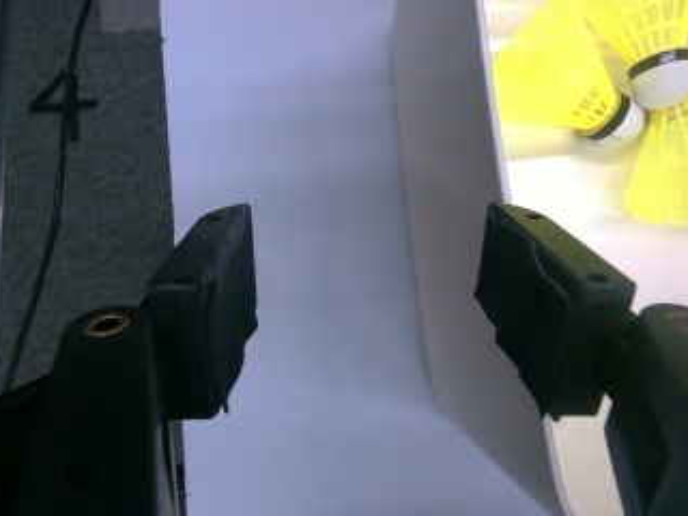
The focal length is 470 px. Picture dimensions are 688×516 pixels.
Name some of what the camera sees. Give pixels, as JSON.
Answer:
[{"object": "white bin", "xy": [441, 205]}]

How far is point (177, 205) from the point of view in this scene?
257 mm

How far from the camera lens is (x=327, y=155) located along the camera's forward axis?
26.2 cm

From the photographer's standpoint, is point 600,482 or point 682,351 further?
point 600,482

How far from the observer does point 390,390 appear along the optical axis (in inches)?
9.78

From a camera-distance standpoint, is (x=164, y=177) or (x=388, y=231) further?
(x=164, y=177)

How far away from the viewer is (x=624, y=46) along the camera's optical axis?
0.240 metres

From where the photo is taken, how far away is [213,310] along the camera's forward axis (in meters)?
0.081

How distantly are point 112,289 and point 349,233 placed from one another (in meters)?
0.797

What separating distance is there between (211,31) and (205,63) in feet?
0.067

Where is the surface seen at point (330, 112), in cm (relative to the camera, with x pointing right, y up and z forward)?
(-0.8, 8.3, 26.5)

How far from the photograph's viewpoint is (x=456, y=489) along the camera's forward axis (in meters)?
0.243

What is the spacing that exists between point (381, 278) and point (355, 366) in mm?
49

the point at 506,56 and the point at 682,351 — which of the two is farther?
the point at 506,56

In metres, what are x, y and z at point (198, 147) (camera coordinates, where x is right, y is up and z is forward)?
(-0.082, 0.062, 0.261)

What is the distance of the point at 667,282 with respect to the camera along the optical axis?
0.255 m

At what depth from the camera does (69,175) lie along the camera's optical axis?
0.931 meters

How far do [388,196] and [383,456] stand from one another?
0.456 ft
